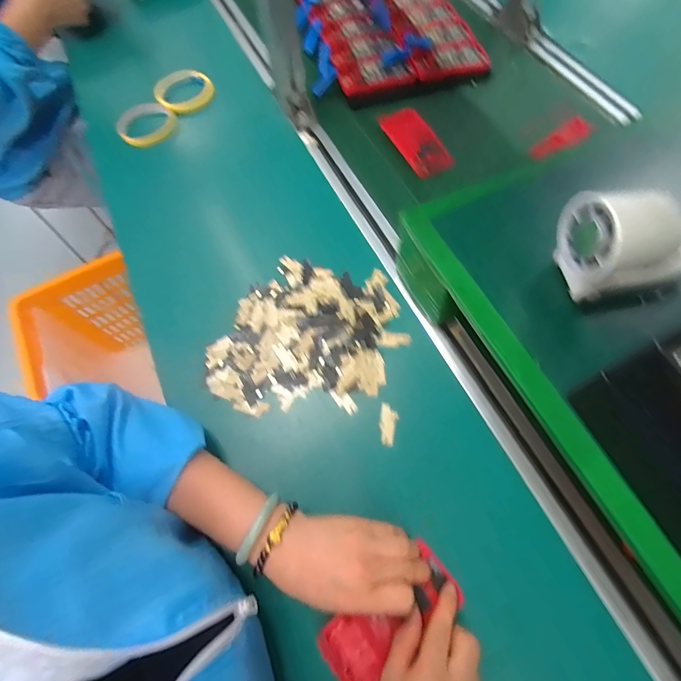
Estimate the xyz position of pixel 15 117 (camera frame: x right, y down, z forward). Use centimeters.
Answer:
(-56.7, -39.1, 67.1)

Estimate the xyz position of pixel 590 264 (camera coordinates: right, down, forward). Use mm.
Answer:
(193, -59, 291)

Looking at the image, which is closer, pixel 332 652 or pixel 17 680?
pixel 17 680

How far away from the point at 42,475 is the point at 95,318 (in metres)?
0.943

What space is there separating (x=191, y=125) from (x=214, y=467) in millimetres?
978

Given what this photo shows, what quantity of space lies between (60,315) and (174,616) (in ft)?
3.276

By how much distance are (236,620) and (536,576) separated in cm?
57.7

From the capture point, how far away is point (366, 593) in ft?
0.997

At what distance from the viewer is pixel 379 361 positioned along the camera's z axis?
0.445 metres

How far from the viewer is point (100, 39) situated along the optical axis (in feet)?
2.500

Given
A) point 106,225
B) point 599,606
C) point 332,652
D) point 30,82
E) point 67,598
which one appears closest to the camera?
point 67,598

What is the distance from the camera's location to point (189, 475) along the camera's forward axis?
0.354 metres

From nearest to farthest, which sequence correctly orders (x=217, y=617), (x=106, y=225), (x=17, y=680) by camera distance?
(x=17, y=680) < (x=217, y=617) < (x=106, y=225)

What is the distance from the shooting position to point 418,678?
30.1cm

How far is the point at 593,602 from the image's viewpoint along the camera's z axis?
0.592 metres

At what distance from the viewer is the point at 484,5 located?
0.672 meters

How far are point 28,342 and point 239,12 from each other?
36.22 inches

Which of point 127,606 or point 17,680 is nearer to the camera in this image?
point 17,680

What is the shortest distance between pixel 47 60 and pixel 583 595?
4.623 feet

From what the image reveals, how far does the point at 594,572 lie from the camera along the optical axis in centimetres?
43.9

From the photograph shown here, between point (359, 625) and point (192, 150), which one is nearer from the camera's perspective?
point (359, 625)

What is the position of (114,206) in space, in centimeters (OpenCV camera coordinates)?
(-68.3, -40.9, 117.1)

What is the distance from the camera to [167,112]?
2.090 feet
